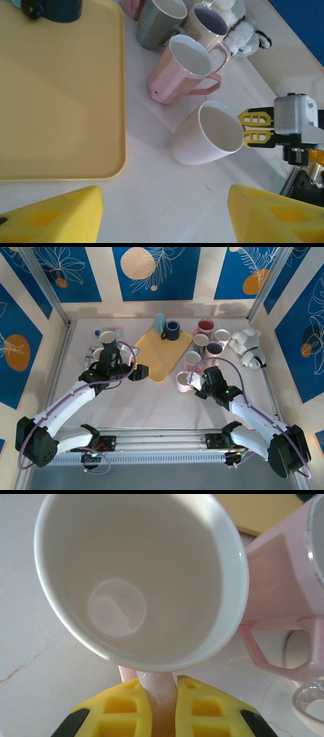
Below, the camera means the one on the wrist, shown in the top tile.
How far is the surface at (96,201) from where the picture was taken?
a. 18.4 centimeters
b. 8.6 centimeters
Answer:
b
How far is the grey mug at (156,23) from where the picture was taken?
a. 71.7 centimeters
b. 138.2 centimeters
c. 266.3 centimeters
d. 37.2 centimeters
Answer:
d
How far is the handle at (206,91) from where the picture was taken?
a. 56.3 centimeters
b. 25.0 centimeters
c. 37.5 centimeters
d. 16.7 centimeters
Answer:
c
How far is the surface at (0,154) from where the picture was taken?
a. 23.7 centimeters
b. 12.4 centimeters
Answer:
a
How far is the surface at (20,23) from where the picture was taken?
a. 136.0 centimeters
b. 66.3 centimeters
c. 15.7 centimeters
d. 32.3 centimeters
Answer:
d
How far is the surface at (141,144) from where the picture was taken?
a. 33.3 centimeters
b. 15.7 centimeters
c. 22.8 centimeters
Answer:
a
